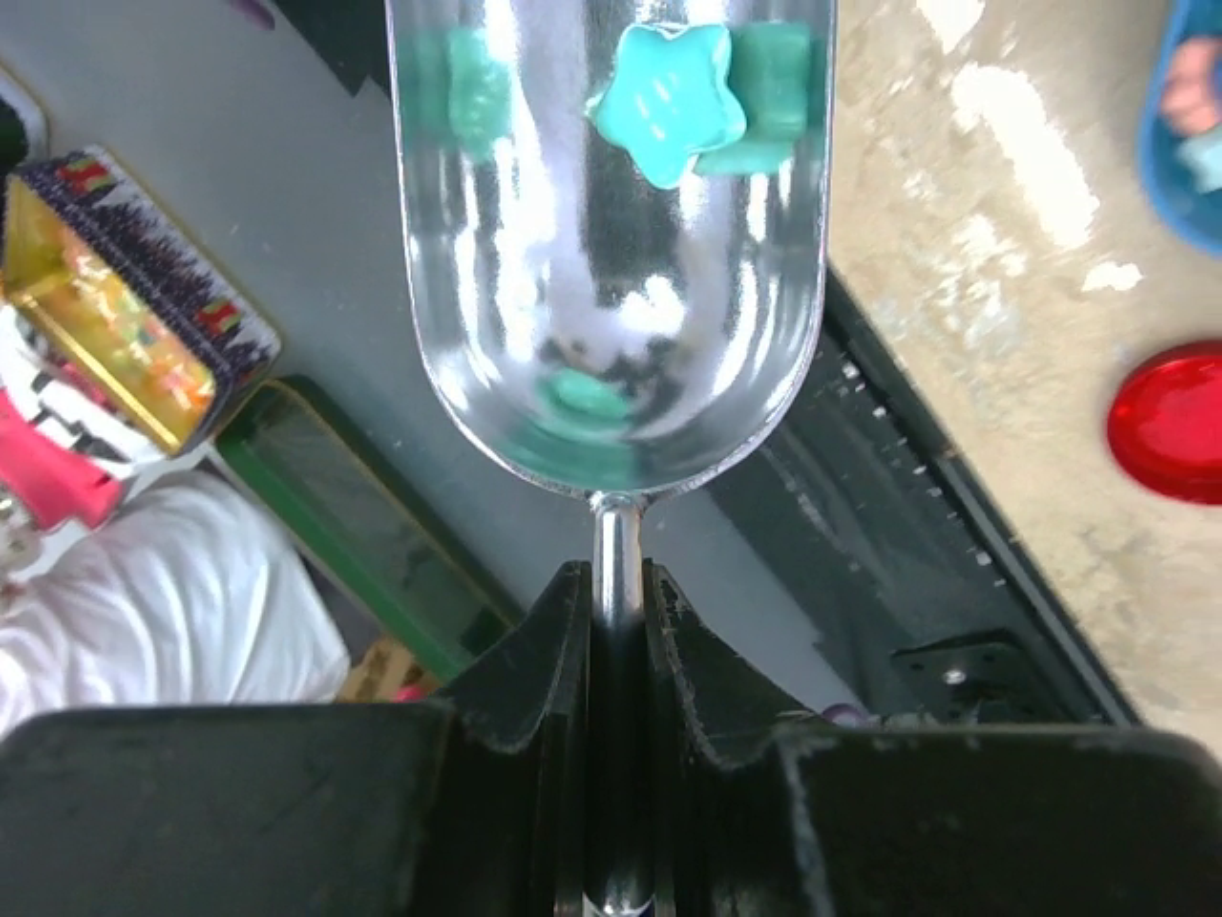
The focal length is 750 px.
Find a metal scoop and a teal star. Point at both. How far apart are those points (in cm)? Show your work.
Metal scoop: at (617, 325), depth: about 11.3 cm
Teal star: at (669, 106), depth: about 10.4 cm
Offset across the image: about 3.0 cm
Depth offset = 11.3 - 10.4 = 0.9 cm
Straight-line distance = sqrt(offset across the image^2 + depth offset^2) = sqrt(3.0^2 + 0.9^2) = 3.1 cm
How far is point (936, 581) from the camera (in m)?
0.373
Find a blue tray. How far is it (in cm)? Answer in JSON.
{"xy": [1194, 214], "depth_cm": 20.6}
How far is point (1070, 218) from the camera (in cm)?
24.9
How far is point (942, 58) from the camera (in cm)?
23.8
